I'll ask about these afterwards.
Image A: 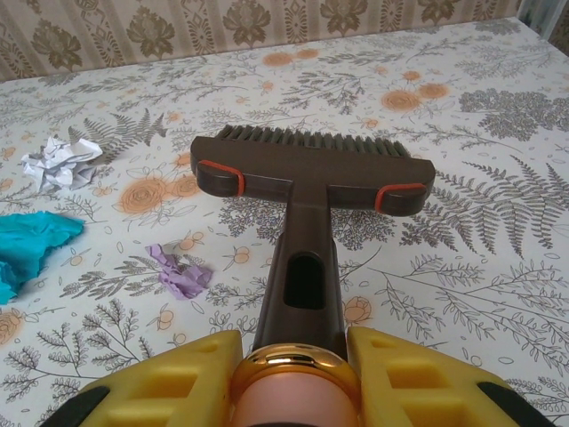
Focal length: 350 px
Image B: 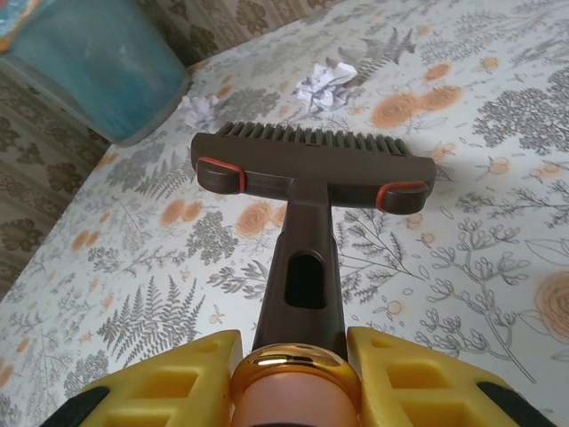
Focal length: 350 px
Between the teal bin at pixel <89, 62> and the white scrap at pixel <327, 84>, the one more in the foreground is the white scrap.
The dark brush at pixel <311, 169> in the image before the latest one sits 19.0 cm from the camera.
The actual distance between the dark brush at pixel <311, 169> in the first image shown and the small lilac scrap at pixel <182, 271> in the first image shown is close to 13.1 cm.
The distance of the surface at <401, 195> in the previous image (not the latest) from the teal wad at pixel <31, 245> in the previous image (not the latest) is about 27.9 cm.
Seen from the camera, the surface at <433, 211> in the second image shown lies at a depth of 25.2 cm.
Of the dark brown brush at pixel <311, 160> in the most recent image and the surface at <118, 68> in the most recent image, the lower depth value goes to the dark brown brush at pixel <311, 160> in the most recent image.
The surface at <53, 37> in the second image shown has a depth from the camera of 49.9 cm.
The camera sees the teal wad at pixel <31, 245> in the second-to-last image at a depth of 27.2 cm.
